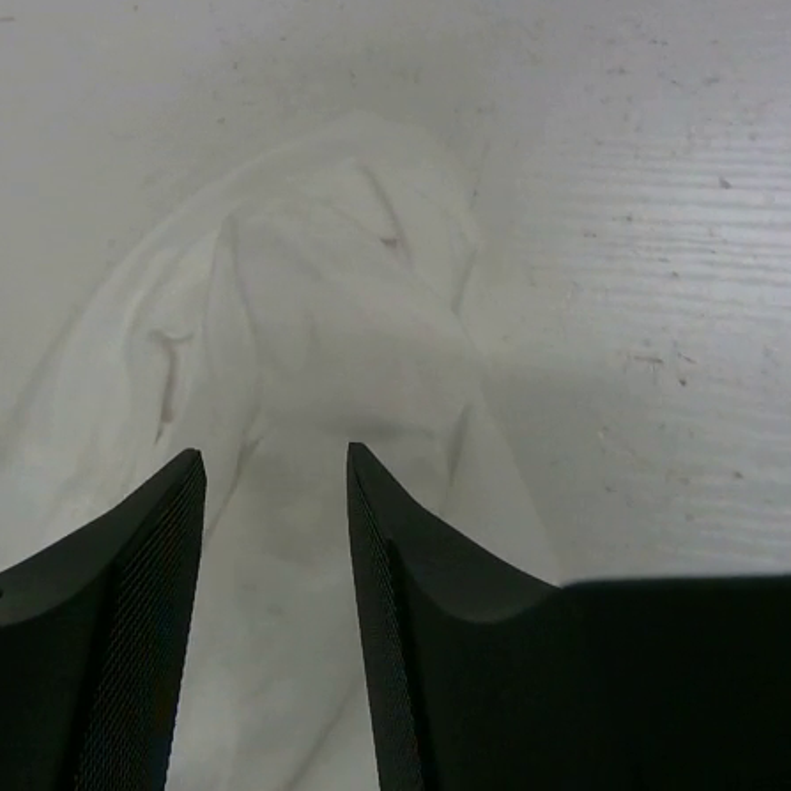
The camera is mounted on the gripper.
How far forward is the white garment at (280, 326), measured from the fingertips along where the gripper points?
A) 6 cm
B) 10 cm
C) 4 cm
D) 15 cm
Answer:
A
Are the gripper and the white garment aligned to within 0.9 cm?
A) No
B) Yes
Answer:
A
